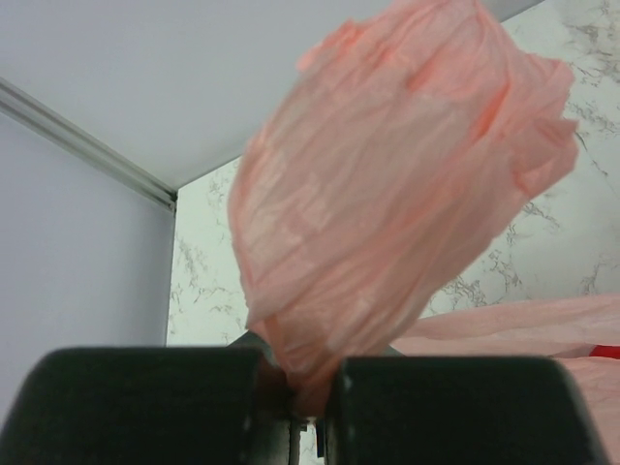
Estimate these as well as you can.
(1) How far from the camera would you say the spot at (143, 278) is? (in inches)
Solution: 25.3 inches
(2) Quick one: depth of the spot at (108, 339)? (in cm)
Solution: 54.8 centimetres
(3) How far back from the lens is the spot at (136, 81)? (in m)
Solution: 0.539 metres
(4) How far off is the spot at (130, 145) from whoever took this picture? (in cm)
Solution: 63.9 centimetres
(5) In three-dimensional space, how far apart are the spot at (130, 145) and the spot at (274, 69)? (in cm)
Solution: 28.5 centimetres
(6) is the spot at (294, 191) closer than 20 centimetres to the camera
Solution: yes
